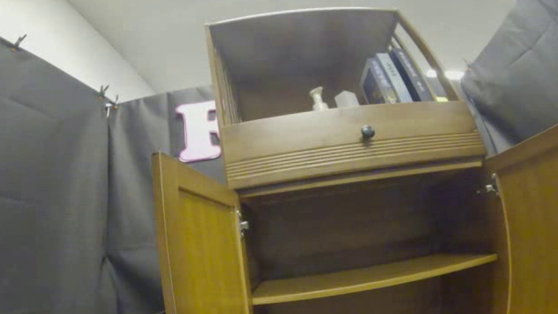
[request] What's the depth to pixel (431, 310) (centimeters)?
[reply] Close to 74.0 centimeters.
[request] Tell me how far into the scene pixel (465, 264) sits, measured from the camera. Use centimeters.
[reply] Around 49.5 centimeters.
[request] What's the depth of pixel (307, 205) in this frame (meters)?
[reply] Approximately 0.833 meters.
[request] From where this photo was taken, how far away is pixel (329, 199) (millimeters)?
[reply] About 846 millimeters.
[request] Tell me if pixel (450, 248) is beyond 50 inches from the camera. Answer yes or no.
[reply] No.
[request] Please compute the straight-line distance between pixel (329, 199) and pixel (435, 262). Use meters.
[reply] Close to 0.371 meters.
